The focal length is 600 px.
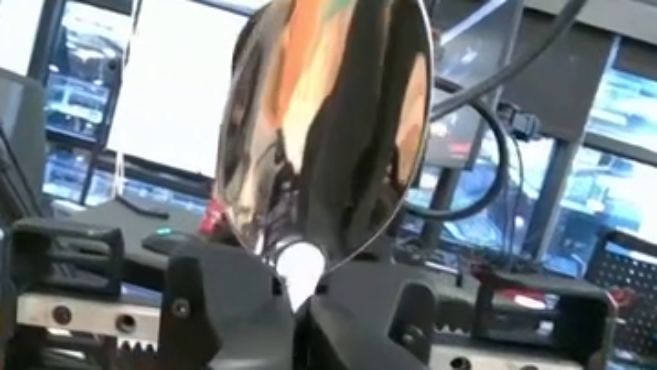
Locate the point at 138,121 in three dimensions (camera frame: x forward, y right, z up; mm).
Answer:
(3050, -1005, 335)

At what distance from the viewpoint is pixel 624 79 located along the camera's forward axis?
370.4 centimetres

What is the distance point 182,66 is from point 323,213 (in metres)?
3.102

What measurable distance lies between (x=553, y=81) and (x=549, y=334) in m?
3.752

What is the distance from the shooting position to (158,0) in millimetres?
3083

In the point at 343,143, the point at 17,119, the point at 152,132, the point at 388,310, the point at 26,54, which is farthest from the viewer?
the point at 26,54

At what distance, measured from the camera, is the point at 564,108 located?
3.700m

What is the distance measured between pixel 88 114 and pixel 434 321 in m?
3.312

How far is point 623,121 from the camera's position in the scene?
3725 mm

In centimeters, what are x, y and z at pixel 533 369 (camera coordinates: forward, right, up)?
(18.5, 6.1, -5.6)

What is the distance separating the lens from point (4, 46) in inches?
126.81

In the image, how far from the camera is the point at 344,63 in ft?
0.416

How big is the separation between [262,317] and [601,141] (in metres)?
3.967

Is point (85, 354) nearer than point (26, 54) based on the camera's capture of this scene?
Yes

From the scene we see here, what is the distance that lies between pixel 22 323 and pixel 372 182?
12.5cm

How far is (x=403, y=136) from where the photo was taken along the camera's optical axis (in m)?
0.130

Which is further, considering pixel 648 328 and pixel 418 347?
pixel 648 328

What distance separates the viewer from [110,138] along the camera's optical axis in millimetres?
3085

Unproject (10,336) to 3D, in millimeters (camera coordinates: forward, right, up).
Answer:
(177, -103, -49)

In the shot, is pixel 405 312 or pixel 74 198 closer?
pixel 405 312

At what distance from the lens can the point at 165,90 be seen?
3059 mm

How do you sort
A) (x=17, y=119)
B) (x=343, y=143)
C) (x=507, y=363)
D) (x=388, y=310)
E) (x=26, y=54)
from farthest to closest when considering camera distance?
(x=26, y=54)
(x=17, y=119)
(x=507, y=363)
(x=388, y=310)
(x=343, y=143)

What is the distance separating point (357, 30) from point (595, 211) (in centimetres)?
392.1
